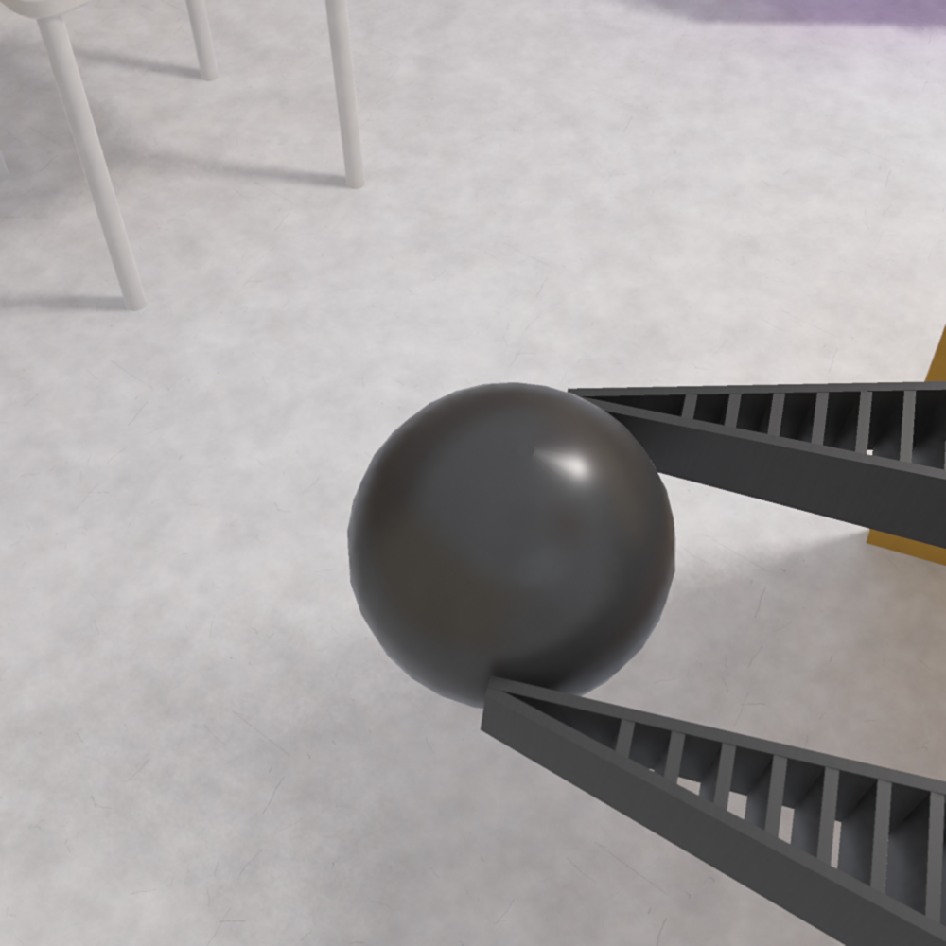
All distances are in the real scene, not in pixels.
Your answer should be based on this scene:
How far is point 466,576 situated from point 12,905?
112.6cm

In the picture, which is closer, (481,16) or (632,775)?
(632,775)

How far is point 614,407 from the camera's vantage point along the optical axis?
270 millimetres

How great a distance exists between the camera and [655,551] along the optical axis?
23.9 cm

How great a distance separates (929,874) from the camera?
8.39 inches

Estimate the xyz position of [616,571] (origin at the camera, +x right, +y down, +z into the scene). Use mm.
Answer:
(26, 18, 231)

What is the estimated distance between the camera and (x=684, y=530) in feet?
4.777

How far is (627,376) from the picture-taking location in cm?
161.2

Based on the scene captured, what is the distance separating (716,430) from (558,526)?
5.7 centimetres

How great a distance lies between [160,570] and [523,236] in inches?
27.93

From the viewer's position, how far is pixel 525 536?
226 millimetres

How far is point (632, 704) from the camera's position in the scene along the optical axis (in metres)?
1.315

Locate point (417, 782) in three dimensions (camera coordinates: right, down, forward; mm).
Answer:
(-55, 309, 1263)

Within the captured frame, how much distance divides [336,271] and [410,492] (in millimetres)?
1552

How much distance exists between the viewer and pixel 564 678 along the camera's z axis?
0.779 feet

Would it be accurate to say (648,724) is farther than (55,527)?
No

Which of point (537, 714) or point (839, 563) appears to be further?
point (839, 563)
